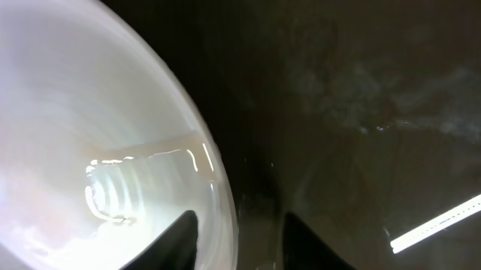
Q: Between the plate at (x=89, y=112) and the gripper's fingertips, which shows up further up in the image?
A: The plate at (x=89, y=112) is further up in the image.
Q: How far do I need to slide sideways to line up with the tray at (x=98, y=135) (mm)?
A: Probably 64 mm left.
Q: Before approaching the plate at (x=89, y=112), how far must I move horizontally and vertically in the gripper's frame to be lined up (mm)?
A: You'd move 66 mm left and 35 mm up.
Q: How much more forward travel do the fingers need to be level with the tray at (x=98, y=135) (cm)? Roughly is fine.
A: 3 cm in the pointing direction.
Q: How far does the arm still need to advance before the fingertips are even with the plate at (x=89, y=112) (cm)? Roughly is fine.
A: 3 cm more.
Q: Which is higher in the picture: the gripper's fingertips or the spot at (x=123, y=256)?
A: The gripper's fingertips are higher in the picture.
